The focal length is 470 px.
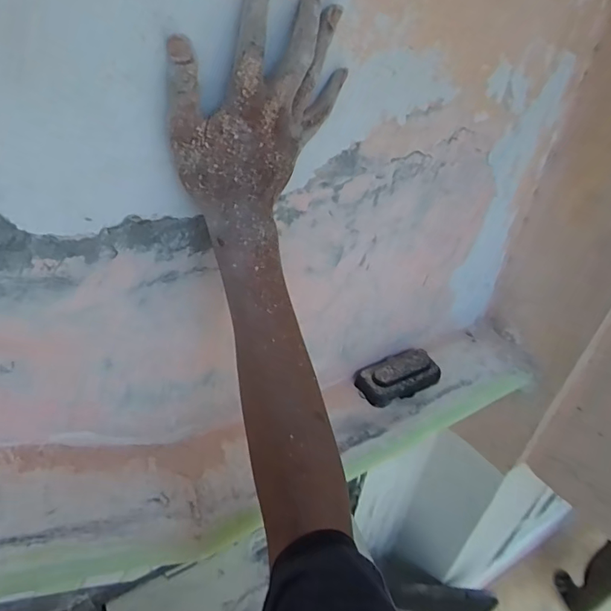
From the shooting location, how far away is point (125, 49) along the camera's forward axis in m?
0.27

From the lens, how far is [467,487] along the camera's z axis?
817 mm

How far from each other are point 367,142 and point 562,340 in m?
0.37

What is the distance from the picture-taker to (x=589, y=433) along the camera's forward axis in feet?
2.07

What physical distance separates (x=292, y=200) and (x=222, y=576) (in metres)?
0.54

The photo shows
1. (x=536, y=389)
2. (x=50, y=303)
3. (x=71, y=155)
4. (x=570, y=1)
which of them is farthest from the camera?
(x=536, y=389)

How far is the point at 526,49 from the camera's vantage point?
16.99 inches

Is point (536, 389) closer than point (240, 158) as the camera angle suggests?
No

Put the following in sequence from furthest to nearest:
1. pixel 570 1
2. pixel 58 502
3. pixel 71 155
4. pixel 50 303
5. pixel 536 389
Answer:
pixel 536 389
pixel 570 1
pixel 58 502
pixel 50 303
pixel 71 155

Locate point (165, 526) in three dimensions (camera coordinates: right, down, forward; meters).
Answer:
(-0.123, 0.194, 0.406)

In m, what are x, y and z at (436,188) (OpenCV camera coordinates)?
(0.131, -0.117, 0.479)

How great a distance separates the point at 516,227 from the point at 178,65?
0.46m

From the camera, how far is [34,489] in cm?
35.9

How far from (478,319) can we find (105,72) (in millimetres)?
561

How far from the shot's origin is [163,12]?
0.27 m

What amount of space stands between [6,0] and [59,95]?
0.155ft

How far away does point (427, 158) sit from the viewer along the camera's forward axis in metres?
0.45

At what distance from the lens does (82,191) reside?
0.30m

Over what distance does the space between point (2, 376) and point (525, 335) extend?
1.920 feet

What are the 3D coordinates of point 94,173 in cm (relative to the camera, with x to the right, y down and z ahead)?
(-13.4, -8.4, 29.8)

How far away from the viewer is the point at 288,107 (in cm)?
31.3

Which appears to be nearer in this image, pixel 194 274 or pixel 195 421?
pixel 194 274

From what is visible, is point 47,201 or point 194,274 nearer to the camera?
point 47,201
